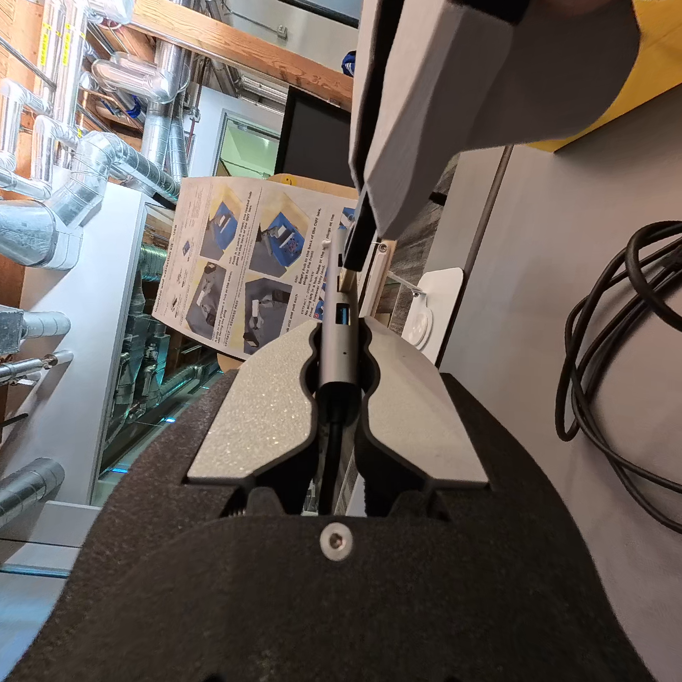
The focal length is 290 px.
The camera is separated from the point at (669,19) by 0.17 m.
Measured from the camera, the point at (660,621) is 0.16 m away.
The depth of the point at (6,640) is 1.99 m.
